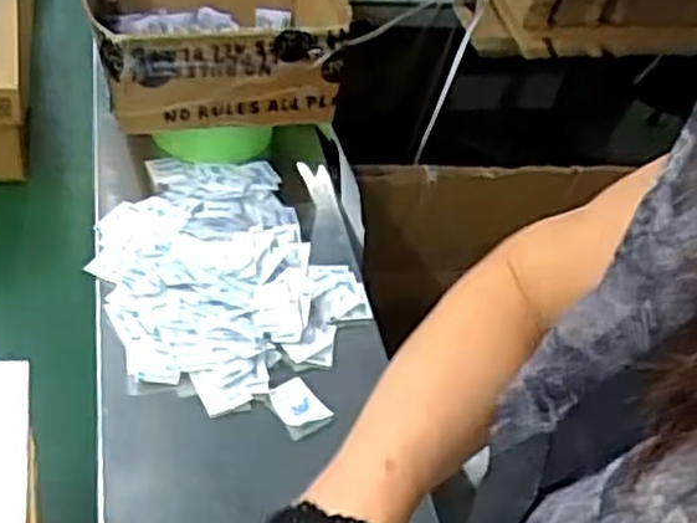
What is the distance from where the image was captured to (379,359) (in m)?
0.709

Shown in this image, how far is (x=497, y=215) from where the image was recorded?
1281 millimetres

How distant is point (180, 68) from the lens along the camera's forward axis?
75.6cm

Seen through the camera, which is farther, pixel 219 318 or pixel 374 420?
pixel 219 318

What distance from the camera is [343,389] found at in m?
0.670

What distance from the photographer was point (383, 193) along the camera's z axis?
1179mm

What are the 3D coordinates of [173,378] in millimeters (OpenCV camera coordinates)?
(-137, 91, 638)

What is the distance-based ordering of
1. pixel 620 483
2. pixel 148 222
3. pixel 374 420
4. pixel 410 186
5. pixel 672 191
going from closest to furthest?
pixel 620 483 → pixel 672 191 → pixel 374 420 → pixel 148 222 → pixel 410 186

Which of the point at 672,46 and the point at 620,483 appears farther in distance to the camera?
the point at 672,46

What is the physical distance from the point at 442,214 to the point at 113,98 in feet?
1.999

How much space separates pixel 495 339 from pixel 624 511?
0.145 m

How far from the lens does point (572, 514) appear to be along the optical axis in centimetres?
26.9

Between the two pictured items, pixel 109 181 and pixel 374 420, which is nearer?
pixel 374 420

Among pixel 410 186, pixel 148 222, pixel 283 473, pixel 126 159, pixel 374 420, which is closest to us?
pixel 374 420

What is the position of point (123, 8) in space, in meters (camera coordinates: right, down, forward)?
(-0.239, -0.268, 0.876)

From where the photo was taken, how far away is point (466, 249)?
1341 mm

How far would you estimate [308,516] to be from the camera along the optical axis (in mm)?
341

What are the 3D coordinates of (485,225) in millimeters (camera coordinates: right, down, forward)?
(199, -52, 1299)

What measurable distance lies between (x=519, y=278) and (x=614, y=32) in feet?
2.693

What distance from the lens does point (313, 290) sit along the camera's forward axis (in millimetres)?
704

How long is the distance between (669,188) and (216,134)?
0.569 metres

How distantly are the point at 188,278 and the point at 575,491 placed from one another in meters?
0.464

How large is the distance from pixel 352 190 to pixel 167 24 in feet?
0.865
